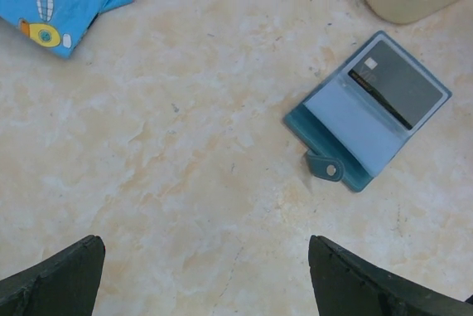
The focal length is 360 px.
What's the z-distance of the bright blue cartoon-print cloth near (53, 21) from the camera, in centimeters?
33.1
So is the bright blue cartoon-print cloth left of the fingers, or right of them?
left
